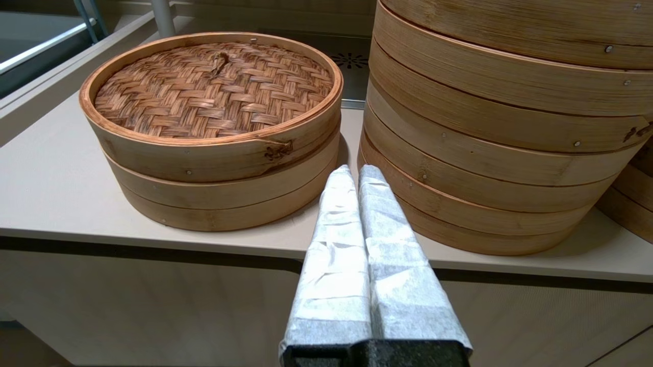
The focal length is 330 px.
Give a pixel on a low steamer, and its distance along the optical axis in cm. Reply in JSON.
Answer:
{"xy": [224, 203], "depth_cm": 30.4}

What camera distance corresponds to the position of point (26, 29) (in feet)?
1.86

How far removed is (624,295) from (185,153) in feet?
1.44

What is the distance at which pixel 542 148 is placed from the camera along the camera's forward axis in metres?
0.24

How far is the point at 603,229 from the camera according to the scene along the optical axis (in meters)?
0.35

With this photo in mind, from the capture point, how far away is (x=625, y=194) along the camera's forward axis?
0.34 meters

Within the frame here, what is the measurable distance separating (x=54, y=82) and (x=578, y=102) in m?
0.63

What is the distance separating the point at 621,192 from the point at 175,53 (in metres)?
0.53

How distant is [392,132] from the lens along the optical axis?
30.6 cm

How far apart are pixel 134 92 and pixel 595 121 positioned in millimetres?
400

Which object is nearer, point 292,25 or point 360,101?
point 360,101

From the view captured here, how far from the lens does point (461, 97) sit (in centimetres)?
23.8

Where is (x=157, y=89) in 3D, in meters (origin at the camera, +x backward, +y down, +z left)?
(-0.341, -0.100, 0.179)

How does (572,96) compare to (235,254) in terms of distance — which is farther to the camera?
(235,254)

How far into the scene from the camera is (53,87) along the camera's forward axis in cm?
47.0

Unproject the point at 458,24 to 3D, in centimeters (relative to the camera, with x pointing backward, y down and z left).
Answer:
(-21.8, -10.7, -8.8)

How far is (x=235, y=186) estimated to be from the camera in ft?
0.96

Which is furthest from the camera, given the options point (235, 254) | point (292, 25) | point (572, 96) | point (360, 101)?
point (292, 25)

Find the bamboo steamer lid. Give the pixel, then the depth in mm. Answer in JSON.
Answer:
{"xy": [214, 88], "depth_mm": 345}
